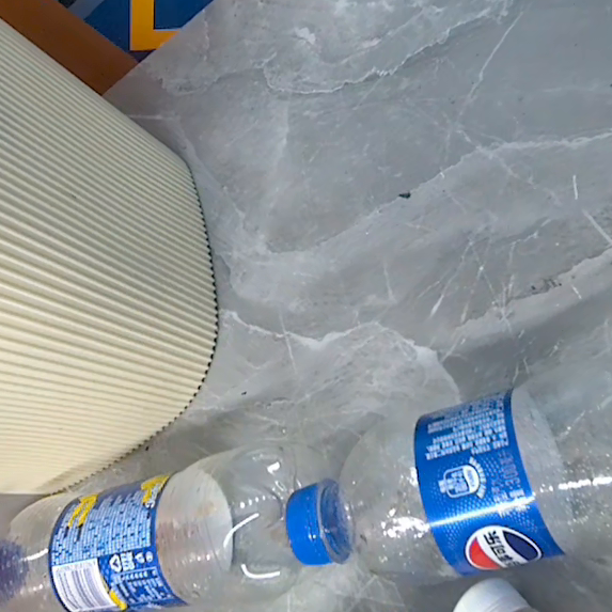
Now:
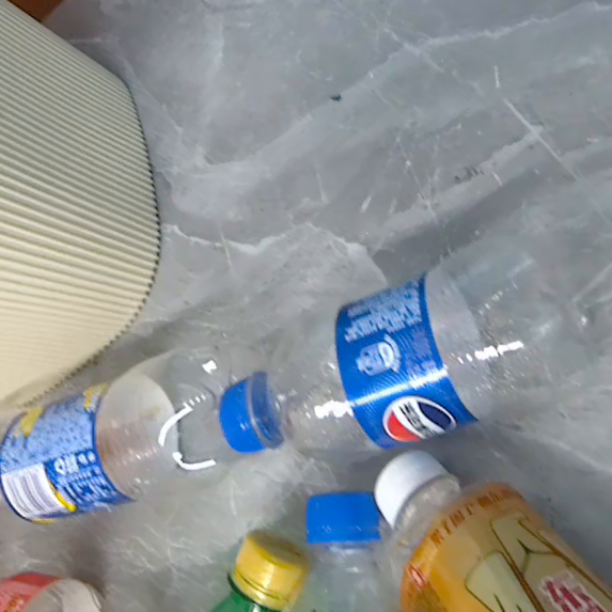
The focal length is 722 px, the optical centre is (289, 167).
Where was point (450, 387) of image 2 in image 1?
[538, 518]
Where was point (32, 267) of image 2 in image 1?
[97, 353]
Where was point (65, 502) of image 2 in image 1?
[117, 601]
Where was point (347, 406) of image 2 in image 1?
[425, 527]
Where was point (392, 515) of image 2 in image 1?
out of view
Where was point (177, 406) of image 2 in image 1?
[235, 505]
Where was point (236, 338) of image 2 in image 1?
[297, 436]
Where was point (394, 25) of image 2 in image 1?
[466, 126]
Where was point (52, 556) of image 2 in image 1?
out of view
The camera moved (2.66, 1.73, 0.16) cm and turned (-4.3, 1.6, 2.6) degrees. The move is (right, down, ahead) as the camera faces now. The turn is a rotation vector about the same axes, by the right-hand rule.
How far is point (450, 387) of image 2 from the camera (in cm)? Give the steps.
Same point in image 1: (538, 518)
Lens distortion: small, but non-square pixels can throw off triangulation
Depth by eye: about 26.2 cm
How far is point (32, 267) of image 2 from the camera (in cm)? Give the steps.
Same point in image 1: (97, 353)
Lens distortion: small, but non-square pixels can throw off triangulation
Depth by eye: about 36.8 cm
